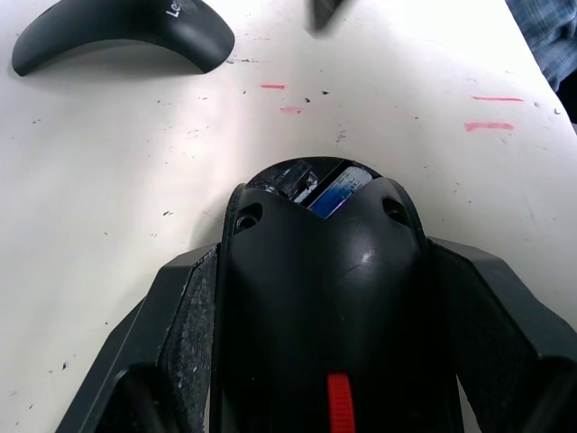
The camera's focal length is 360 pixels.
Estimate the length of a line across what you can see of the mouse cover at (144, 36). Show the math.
True size ≈ 11.3 cm
Opposite edges: (18, 38), (233, 35)
Size in pixels = √((233 - 18)² + (38 - 35)²) = 215 px
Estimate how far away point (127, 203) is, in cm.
13.9
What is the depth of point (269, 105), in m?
0.17
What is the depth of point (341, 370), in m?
0.07
